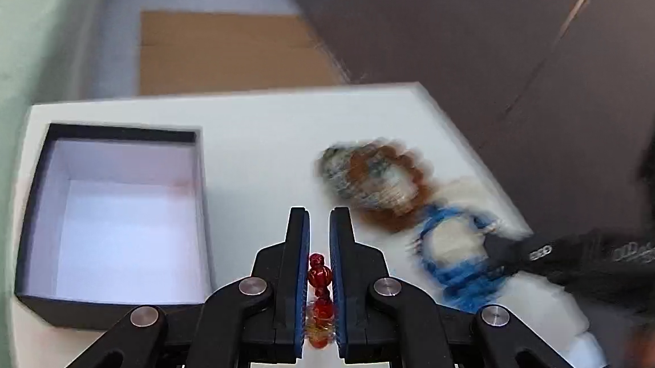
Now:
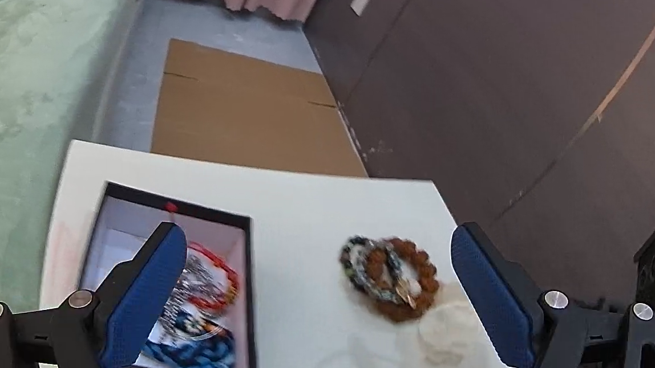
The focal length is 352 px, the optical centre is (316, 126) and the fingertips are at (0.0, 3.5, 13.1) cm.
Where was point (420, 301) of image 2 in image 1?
[417, 203]
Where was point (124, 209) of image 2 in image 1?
[77, 153]
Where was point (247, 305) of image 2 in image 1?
[204, 220]
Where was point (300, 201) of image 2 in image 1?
[269, 119]
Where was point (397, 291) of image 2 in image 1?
[387, 194]
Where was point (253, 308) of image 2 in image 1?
[209, 223]
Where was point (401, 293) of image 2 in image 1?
[392, 196]
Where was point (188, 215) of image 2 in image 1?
[135, 143]
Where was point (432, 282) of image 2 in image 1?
[430, 181]
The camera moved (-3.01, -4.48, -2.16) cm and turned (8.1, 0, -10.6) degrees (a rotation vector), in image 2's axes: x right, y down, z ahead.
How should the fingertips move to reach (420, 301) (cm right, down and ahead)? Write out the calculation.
Match in image 1: (417, 203)
Lens distortion: too large to triangulate
Depth by eye ≈ 28.9 cm
Right of the camera ≈ 9.7 cm
Down from the camera ≈ 16.4 cm
Offset = (right, down, depth) - fingertips = (9.7, 16.4, 28.9) - (0.0, 3.5, 13.1) = (9.7, 12.9, 15.8) cm
Would the fingertips close on that exact spot? no
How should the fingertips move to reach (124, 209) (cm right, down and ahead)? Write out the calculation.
Match in image 1: (77, 153)
Lens distortion: too large to triangulate
Depth by eye ≈ 21.1 cm
Right of the camera ≈ -13.2 cm
Down from the camera ≈ 5.8 cm
Offset = (right, down, depth) - fingertips = (-13.2, 5.8, 21.1) - (0.0, 3.5, 13.1) = (-13.2, 2.3, 8.0) cm
Would the fingertips close on that exact spot? no
